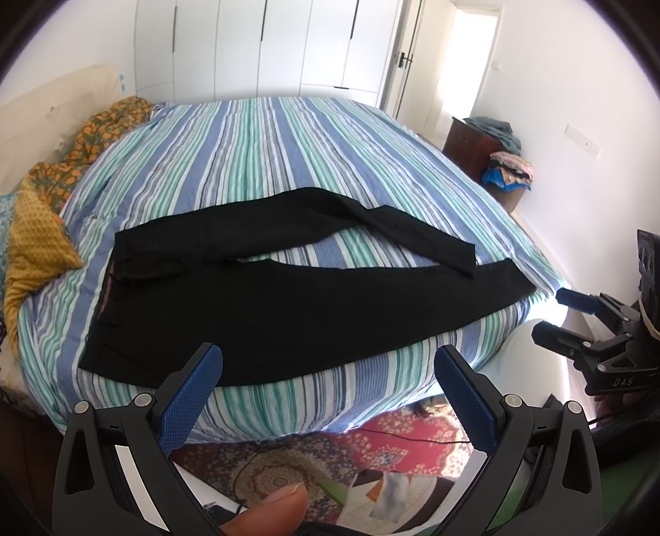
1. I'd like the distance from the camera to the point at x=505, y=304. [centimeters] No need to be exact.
approx. 45 cm
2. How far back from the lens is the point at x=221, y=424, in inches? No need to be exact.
approx. 12 in
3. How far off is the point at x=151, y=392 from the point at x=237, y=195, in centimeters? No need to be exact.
approx. 50 cm
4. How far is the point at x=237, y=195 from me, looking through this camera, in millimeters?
approx. 610 mm
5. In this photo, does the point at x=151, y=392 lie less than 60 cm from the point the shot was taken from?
yes
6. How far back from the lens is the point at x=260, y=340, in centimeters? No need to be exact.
approx. 35 cm
